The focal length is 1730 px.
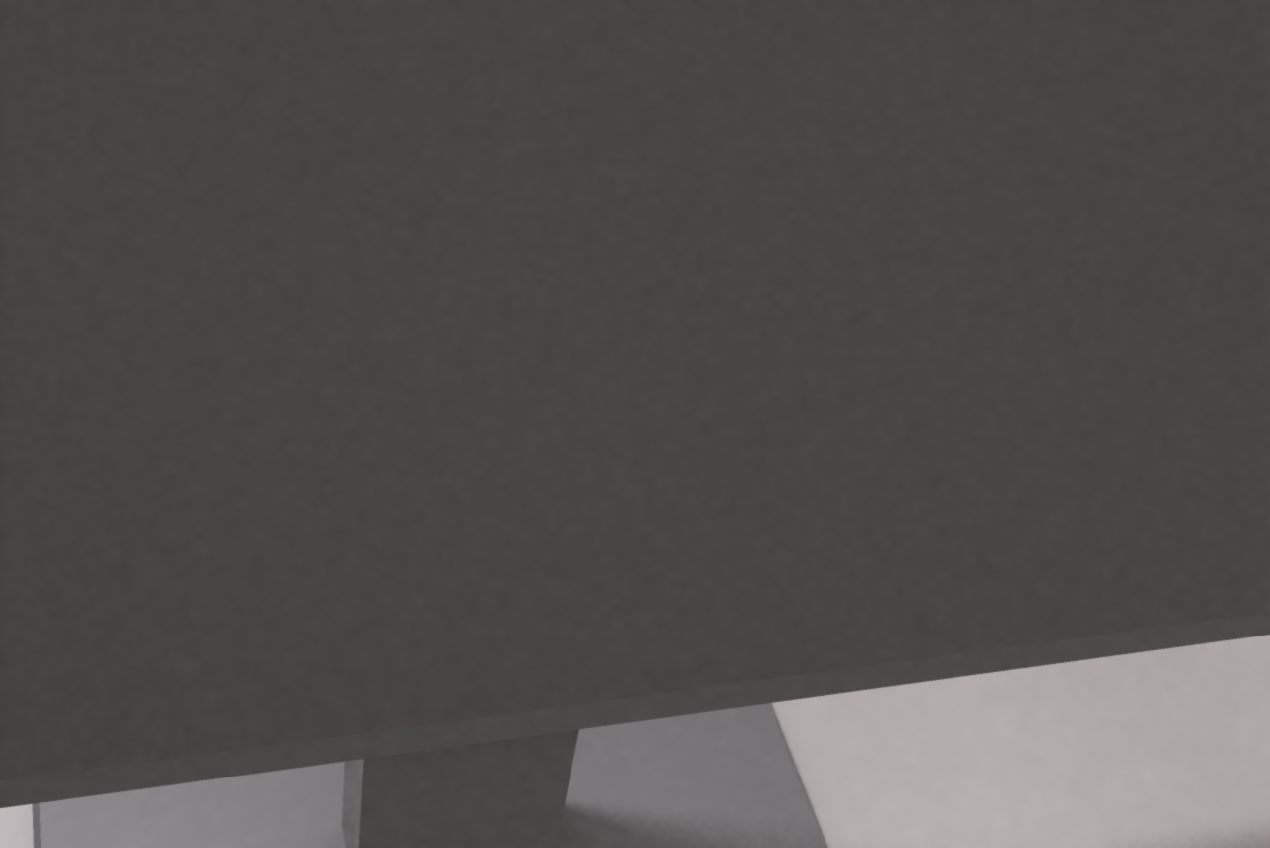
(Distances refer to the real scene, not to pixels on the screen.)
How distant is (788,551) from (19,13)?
0.209 meters

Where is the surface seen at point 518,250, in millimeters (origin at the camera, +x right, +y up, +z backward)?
(-21, 31, -314)

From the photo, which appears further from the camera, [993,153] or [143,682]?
[143,682]

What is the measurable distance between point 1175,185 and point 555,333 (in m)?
0.128

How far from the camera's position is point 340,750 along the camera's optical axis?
15.95 inches

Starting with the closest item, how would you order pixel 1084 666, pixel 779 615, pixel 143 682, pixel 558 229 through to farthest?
pixel 558 229
pixel 143 682
pixel 779 615
pixel 1084 666

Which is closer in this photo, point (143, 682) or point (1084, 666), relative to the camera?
point (143, 682)

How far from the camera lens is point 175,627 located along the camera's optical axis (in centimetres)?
36.0

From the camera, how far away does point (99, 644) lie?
35.7 centimetres

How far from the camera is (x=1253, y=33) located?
12.75 inches

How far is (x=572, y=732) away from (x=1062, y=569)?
0.130 m

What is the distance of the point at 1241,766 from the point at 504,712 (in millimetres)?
277

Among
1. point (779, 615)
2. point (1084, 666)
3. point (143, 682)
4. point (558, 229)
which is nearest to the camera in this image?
point (558, 229)

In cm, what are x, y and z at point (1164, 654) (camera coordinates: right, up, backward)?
(18.1, -7.9, -59.3)

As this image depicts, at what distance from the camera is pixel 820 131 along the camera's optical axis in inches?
12.32

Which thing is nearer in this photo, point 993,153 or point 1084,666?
point 993,153

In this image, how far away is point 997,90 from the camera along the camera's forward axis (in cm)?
31.7

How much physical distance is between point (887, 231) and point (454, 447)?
95mm

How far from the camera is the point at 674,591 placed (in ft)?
1.298

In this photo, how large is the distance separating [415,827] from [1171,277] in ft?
0.772

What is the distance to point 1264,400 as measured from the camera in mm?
404

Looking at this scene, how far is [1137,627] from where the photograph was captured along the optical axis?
0.459m

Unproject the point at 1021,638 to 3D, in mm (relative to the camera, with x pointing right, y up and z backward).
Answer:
(100, -56, -448)
